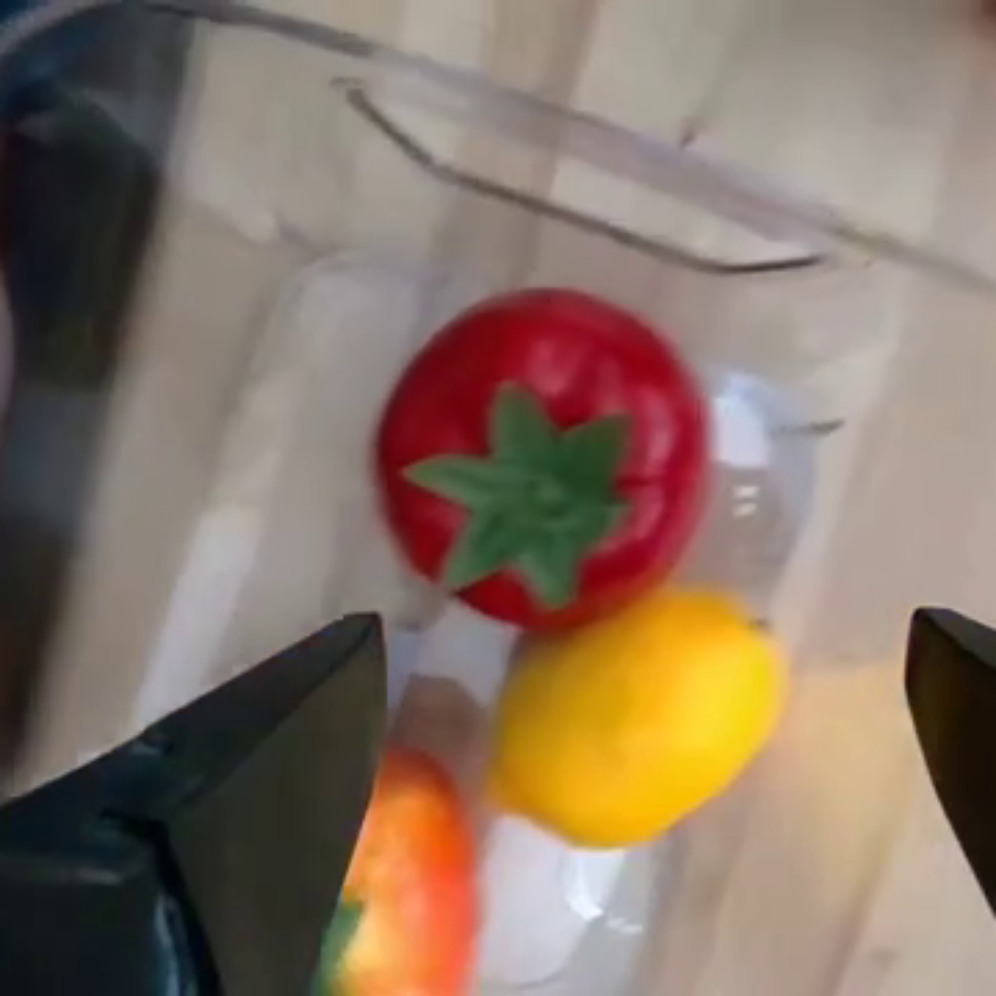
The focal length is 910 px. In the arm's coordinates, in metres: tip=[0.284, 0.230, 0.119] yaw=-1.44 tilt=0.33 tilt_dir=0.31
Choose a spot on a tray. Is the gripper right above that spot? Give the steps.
Tray: pixel (980, 330)
Where the gripper would land: (642, 585)
Error right in the image ≈ 0.087 m
Error up in the image ≈ 0.057 m
Image right, in the arm's axes = (cos(yaw), sin(yaw)) = (cos(-1.44), sin(-1.44)) = (0.130, -0.991)
Image up, in the arm's axes = (-sin(yaw), cos(yaw)) = (0.991, 0.130)
Move = error right · image right + error up · image up = 0.087 · (0.130, -0.991) + 0.057 · (0.991, 0.130) = (0.068, -0.079) m
New position = tip + move = (0.284, 0.230) + (0.068, -0.079) = (0.352, 0.151) m
Length of the move = √(0.068² + (-0.079)²) = 0.104 m
Lined up (within 0.02 m)? 0.104 ≥ 0.02, so no
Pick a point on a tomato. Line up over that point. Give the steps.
Tomato: pixel (540, 455)
Where the gripper would land: (642, 585)
Error right in the image ≈ -0.018 m
Error up in the image ≈ 0.025 m
Image right, in the arm's axes = (cos(yaw), sin(yaw)) = (cos(-1.44), sin(-1.44)) = (0.130, -0.991)
Image up, in the arm's axes = (-sin(yaw), cos(yaw)) = (0.991, 0.130)
Move = error right · image right + error up · image up = -0.018 · (0.130, -0.991) + 0.025 · (0.991, 0.130) = (0.022, 0.021) m
New position = tip + move = (0.284, 0.230) + (0.022, 0.021) = (0.306, 0.251) m
Length of the move = √(0.022² + 0.021²) = 0.030 m
Lined up before moving (within 0.02 m)? 0.030 ≥ 0.02, so no
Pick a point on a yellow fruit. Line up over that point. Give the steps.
Yellow fruit: pixel (632, 712)
Where the gripper would land: (642, 585)
Error right in the image ≈ -0.002 m
Error up in the image ≈ -0.027 m
Image right, in the arm's axes = (cos(yaw), sin(yaw)) = (cos(-1.44), sin(-1.44)) = (0.130, -0.991)
Image up, in the arm's axes = (-sin(yaw), cos(yaw)) = (0.991, 0.130)
Move = error right · image right + error up · image up = -0.002 · (0.130, -0.991) + (-0.027) · (0.991, 0.130) = (-0.027, -0.002) m
New position = tip + move = (0.284, 0.230) + (-0.027, -0.002) = (0.257, 0.228) m
Length of the move = √((-0.027)² + (-0.002)²) = 0.027 m
Lined up before moving (within 0.02 m)? 0.027 ≥ 0.02, so no
